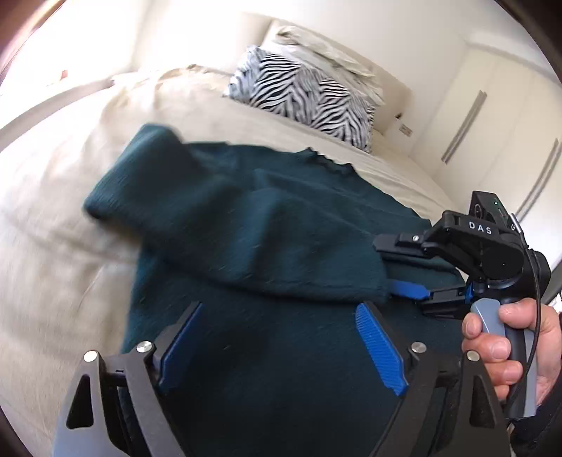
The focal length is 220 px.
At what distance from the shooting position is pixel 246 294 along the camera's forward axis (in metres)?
0.130

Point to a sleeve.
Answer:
(246, 246)

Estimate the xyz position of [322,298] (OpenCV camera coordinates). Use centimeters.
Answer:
(3.0, 4.1, 15.0)

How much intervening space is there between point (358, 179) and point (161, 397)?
1.317 ft

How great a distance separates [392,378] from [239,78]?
2.575 ft

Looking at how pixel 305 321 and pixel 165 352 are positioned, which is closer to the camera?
pixel 165 352

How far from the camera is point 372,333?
0.088 m

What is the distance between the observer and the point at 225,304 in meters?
0.122

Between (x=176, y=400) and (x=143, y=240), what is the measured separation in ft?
0.331

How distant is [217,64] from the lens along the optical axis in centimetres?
111.9

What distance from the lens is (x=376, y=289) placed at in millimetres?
165

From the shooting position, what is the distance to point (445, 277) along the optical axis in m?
0.259

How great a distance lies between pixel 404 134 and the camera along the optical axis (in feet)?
5.823

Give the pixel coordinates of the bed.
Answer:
(63, 218)

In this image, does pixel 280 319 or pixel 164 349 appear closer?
pixel 164 349

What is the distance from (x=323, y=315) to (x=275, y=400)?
70 millimetres

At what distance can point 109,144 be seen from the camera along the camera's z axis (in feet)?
0.587

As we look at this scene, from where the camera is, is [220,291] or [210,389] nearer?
[210,389]

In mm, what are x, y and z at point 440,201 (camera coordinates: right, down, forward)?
(626, -157, 667)
